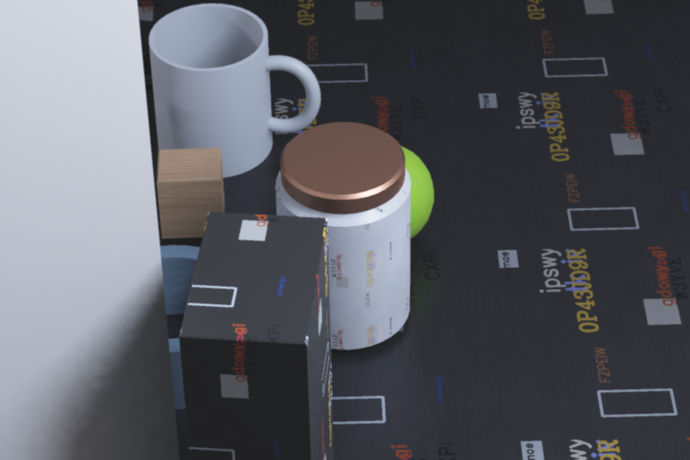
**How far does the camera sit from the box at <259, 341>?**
Roughly 1.05 m from the viewpoint.

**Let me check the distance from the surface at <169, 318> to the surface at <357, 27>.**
It's about 0.35 m.

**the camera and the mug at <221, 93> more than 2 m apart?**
no

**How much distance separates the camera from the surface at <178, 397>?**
Approximately 1.27 m.

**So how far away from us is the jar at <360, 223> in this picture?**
About 1.24 m from the camera.

